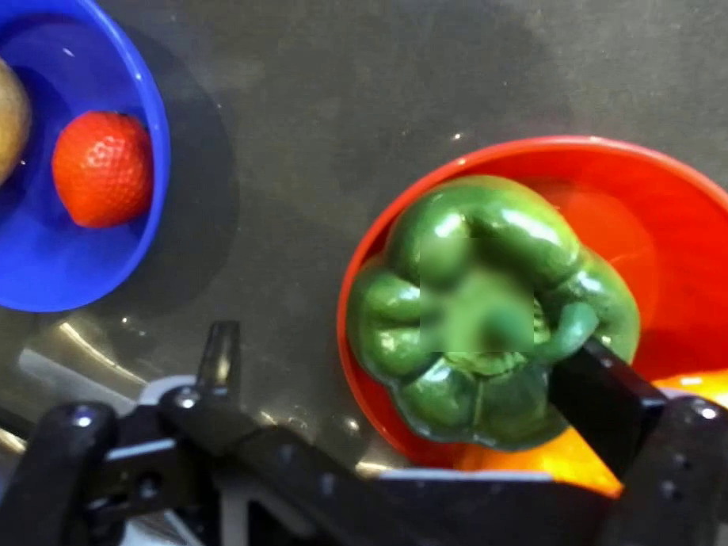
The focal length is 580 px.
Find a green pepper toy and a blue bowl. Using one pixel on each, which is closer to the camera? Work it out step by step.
Green pepper toy: at (485, 294), depth ~ 16.1 cm
Blue bowl: at (32, 262), depth ~ 26.6 cm
Comparison: 16.1 < 26.6
Closer to the camera: green pepper toy
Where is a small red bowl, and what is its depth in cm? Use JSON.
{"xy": [651, 215], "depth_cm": 20.6}
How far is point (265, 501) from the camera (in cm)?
8.6
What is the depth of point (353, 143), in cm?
23.2
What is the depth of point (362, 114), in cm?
22.7
